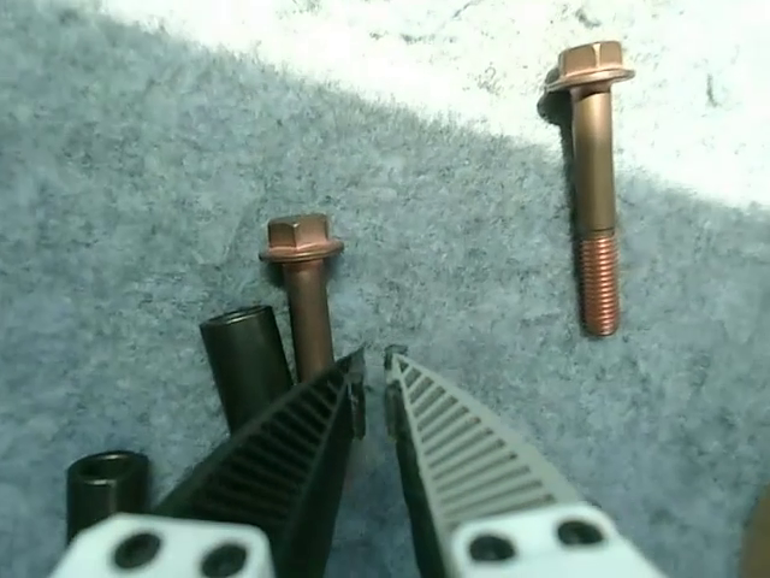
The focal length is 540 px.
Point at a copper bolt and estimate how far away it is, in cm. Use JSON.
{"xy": [301, 243], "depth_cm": 12.4}
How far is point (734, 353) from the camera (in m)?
0.163
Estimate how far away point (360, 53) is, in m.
0.137
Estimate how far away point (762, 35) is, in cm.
15.5
